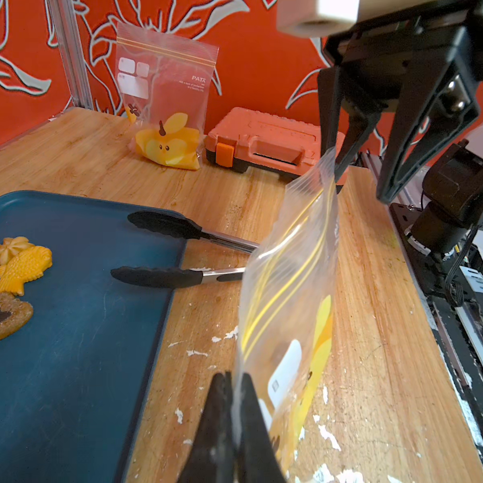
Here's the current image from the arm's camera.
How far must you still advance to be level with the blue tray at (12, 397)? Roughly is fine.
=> 8 cm
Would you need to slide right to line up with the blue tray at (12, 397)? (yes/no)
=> no
